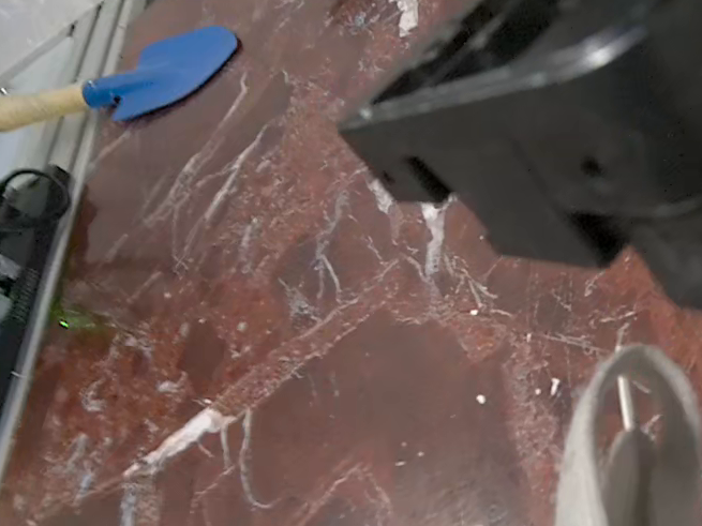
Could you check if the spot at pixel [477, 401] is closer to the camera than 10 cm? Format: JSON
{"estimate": false}
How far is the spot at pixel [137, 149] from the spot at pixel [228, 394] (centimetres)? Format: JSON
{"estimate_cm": 22.5}
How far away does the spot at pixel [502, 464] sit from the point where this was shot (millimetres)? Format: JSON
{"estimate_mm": 208}
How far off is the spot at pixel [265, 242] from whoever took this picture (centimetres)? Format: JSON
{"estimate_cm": 35.0}
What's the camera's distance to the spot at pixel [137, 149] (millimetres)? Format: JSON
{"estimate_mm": 492}
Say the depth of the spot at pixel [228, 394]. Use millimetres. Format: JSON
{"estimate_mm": 311}
